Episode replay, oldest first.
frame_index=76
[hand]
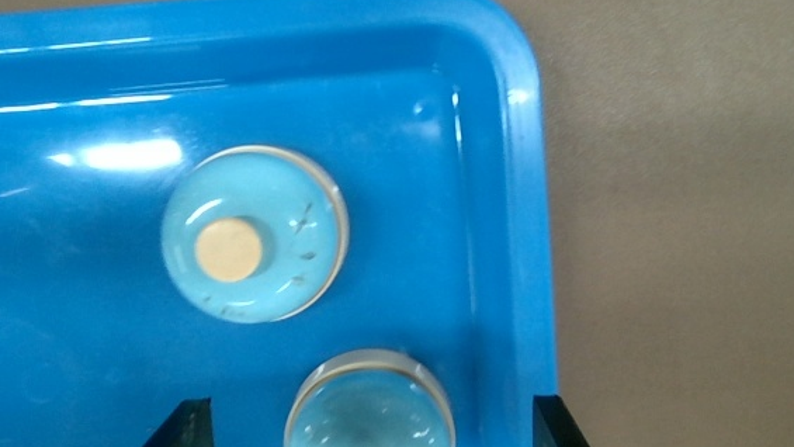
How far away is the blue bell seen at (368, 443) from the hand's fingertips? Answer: approximately 2.5 centimetres
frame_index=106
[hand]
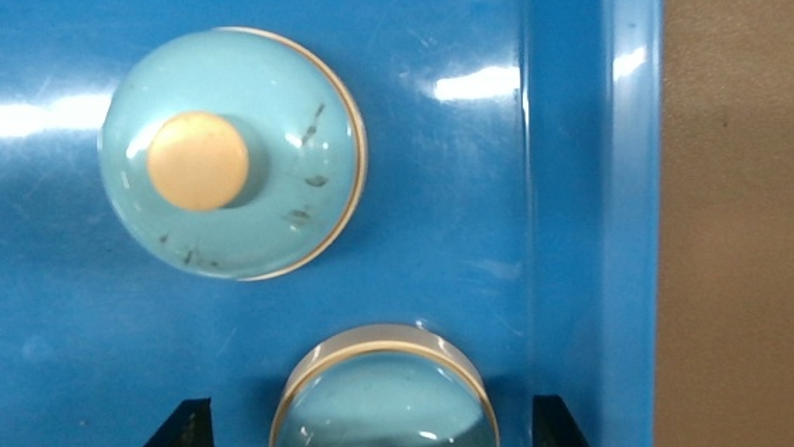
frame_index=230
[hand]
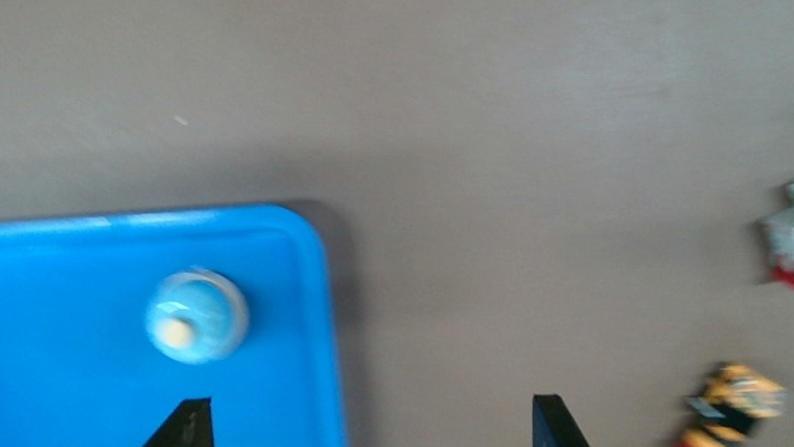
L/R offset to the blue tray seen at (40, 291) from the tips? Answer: left by 26.5 centimetres
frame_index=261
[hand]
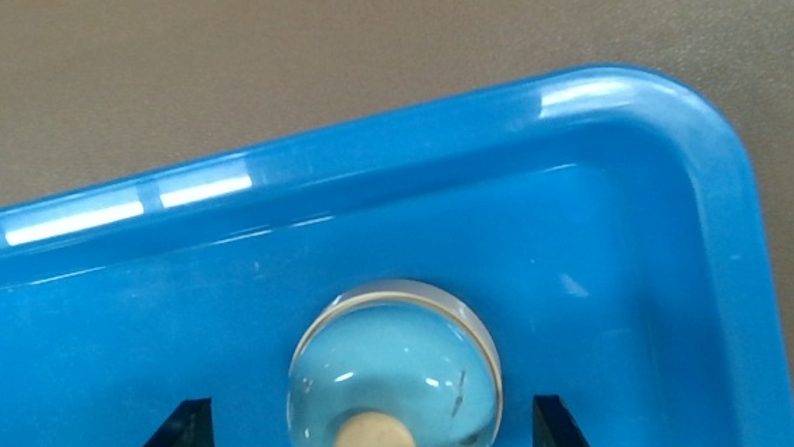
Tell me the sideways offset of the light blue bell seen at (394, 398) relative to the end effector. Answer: right by 0.7 centimetres
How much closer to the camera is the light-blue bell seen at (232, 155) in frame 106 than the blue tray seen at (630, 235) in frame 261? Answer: 5.0 centimetres
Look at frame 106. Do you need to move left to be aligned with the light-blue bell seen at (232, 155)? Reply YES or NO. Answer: YES
